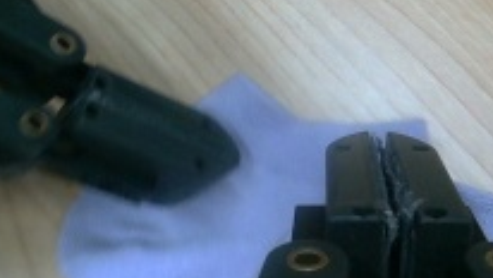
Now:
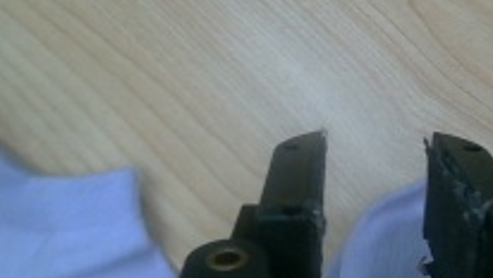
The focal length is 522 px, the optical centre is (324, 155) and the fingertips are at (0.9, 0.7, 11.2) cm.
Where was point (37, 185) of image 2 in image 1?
[303, 131]
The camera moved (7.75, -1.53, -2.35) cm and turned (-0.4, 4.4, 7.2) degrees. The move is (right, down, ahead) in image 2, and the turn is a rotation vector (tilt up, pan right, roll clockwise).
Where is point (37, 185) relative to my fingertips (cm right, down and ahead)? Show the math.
In image 1: (303, 131)
Lens distortion: small
Without the rotation = (303, 131) rotated by (0.4, -4.4, -7.2) degrees = (260, 133)
Disparity in x = 260 - 37 = 223 px
Pixels from centre = 260 - 324 = -64 px
Depth = (focal length × move right - pixels from centre × move ahead) / disparity = (522 × 7.75 - (-64) × (-2.35)) / 223 = (4045.5 - 150.4) / 223 = 3895.1 / 223 = 17.5 cm
Right of the camera = (x - centre x) × depth / focal length = (37 - 324) × 17.5 / 522 = -9.6 cm
Down from the camera = (y - centre y) × depth / focal length = (185 - 155) × 17.5 / 522 = 1.0 cm
From the fingertips = (right, down, depth) - fingertips = (-9.6, 1.0, 17.5) - (0.9, 0.7, 11.2) = (-10.5, 0.3, 6.3) cm
Would closing now pinch that exact spot? no
